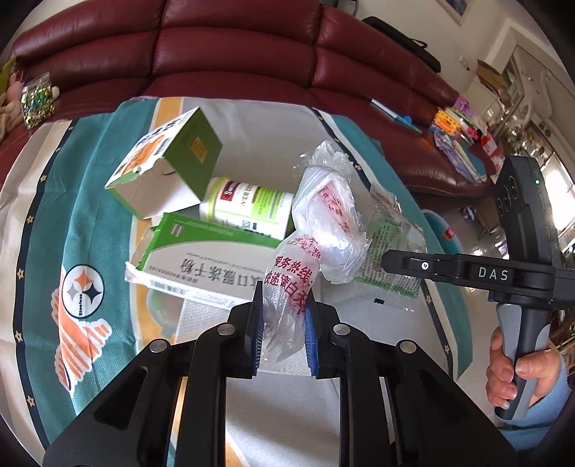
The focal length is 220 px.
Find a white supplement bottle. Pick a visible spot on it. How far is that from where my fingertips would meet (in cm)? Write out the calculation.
Where the fingertips would meet: pixel (281, 291), depth ≈ 13.1 cm
White supplement bottle: pixel (248, 208), depth ≈ 20.2 cm
Ahead = object depth - fingertip depth = 20.2 - 13.1 = 7.1 cm
Right of the fingertips ≈ -3.1 cm
Down from the fingertips ≈ -5.8 cm
Distance = √(ahead² + right² + down²) = √(7.1² + (-3.1)² + (-5.8)²) = 9.7 cm
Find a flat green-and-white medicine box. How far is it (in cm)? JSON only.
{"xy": [194, 266], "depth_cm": 15.8}
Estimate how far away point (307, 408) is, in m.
0.16
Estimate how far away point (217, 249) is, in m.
0.18
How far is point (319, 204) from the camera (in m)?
0.12
